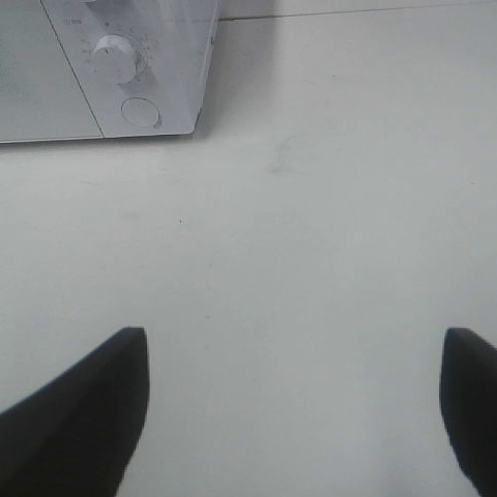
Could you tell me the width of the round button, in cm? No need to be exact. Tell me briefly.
4 centimeters

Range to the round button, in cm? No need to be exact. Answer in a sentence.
It's roughly 50 centimeters from the lens.

